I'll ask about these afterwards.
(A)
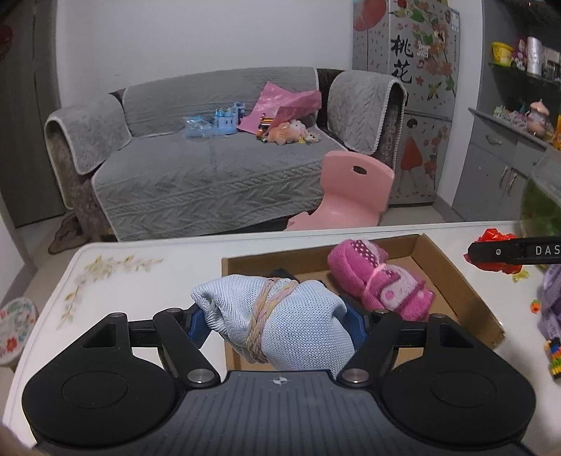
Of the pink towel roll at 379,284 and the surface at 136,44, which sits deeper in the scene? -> The surface at 136,44
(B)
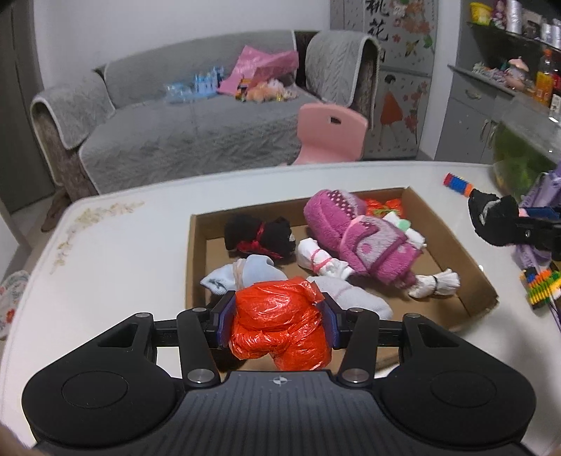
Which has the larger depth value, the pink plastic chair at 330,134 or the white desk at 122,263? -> The pink plastic chair
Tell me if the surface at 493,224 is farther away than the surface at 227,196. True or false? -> False
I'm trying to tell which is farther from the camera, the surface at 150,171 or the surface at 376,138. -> The surface at 376,138
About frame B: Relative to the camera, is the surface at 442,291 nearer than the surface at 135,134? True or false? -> True
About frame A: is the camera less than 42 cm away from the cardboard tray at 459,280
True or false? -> True
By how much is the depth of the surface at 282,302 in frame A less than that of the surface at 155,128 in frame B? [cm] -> 85.7 cm
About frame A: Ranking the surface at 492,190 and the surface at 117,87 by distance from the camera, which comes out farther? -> The surface at 117,87
